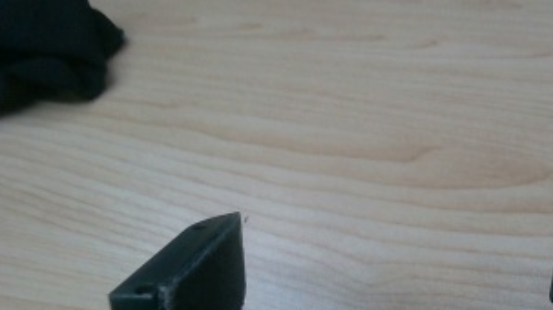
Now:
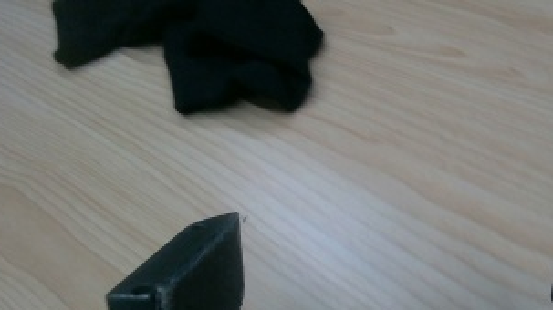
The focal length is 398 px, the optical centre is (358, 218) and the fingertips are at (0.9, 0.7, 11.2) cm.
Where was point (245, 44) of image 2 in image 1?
[24, 44]
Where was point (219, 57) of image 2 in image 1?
[3, 63]
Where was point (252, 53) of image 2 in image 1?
[34, 51]
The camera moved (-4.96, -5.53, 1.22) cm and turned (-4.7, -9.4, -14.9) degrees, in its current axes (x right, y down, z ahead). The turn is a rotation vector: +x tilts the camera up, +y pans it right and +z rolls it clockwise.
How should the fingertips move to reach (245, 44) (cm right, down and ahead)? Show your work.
In image 1: (24, 44)
Lens distortion: small
Without the rotation = (24, 44) rotated by (4.7, 9.4, 14.9) degrees = (164, -44)
Shift in y = -44 - 44 = -88 px
Pixels from centre = -44 - 218 = -262 px
Depth = (focal length * move down - pixels from centre * move ahead) / shift = (398 * (-5.53) - (-262) * 1.22) / (-88) = (-2200.94 - (-319.64)) / (-88) = -1881.3 / (-88) = 21.4 cm
Right of the camera = (x - centre x) * depth / focal length = (245 - 358) * 21.4 / 398 = -6.1 cm
Down from the camera = (y - centre y) * depth / focal length = (44 - 218) * 21.4 / 398 = -9.4 cm
Offset = (right, down, depth) - fingertips = (-6.1, -9.4, 21.4) - (0.9, 0.7, 11.2) = (-7.0, -10.1, 10.2) cm
Is that point where the fingertips would close? no
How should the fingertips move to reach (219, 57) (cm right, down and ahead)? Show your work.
In image 1: (3, 63)
Lens distortion: small
Without the rotation = (3, 63) rotated by (4.7, 9.4, 14.9) degrees = (143, -29)
Shift in y = -29 - 57 = -86 px
Pixels from centre = -29 - 218 = -247 px
Depth = (focal length * move down - pixels from centre * move ahead) / shift = (398 * (-5.53) - (-247) * 1.22) / (-86) = (-2200.94 - (-301.34)) / (-86) = -1899.6 / (-86) = 22.1 cm
Right of the camera = (x - centre x) * depth / focal length = (219 - 358) * 22.1 / 398 = -7.7 cm
Down from the camera = (y - centre y) * depth / focal length = (57 - 218) * 22.1 / 398 = -8.9 cm
Offset = (right, down, depth) - fingertips = (-7.7, -8.9, 22.1) - (0.9, 0.7, 11.2) = (-8.6, -9.6, 10.9) cm
Is that point where the fingertips would close? no
